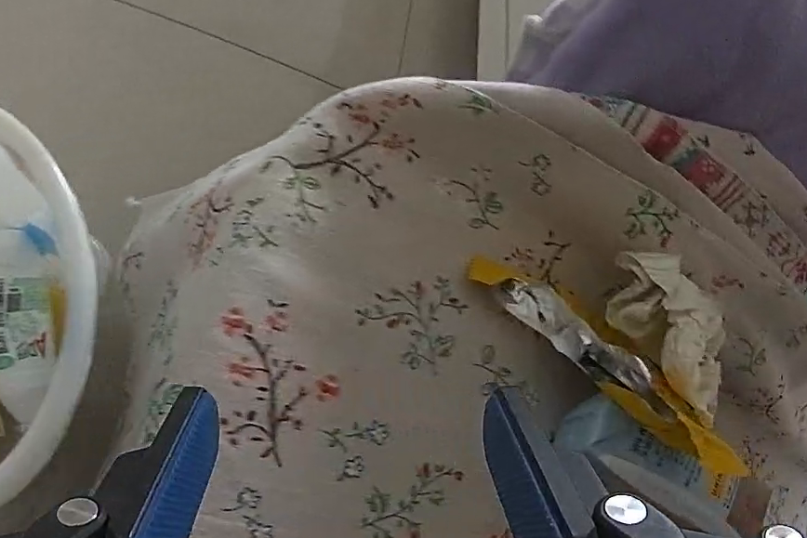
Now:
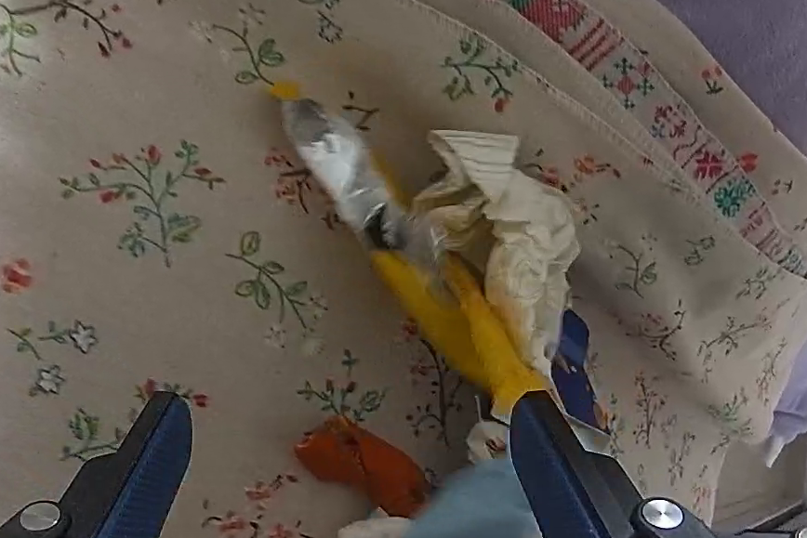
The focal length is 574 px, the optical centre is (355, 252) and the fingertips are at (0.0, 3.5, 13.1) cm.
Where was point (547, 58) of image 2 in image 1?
[697, 205]
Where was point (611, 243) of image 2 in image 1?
[734, 337]
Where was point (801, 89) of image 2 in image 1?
out of view
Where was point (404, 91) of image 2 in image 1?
[595, 232]
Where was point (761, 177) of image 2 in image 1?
out of view
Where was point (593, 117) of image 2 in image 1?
[727, 246]
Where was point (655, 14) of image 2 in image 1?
[772, 167]
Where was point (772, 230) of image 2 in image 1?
out of view
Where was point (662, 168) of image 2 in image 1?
[773, 279]
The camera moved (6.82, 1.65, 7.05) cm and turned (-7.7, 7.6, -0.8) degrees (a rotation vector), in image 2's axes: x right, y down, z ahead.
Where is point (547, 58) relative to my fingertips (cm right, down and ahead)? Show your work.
Match in image 1: (697, 205)
Lens distortion: too large to triangulate
Depth by eye ≈ 20.2 cm
Right of the camera ≈ 7.4 cm
Down from the camera ≈ -7.5 cm
Offset = (right, down, depth) - fingertips = (7.4, -7.5, 20.2) - (0.0, 3.5, 13.1) = (7.4, -11.0, 7.1) cm
Between the fingers? no
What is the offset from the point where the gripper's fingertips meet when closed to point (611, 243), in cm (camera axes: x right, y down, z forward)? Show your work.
Match in image 1: (734, 337)
Lens distortion: too large to triangulate
Depth by eye ≈ 25.4 cm
Right of the camera ≈ 12.2 cm
Down from the camera ≈ -0.4 cm
Offset = (right, down, depth) - fingertips = (12.2, -0.4, 25.4) - (0.0, 3.5, 13.1) = (12.2, -3.9, 12.3) cm
Between the fingers? no
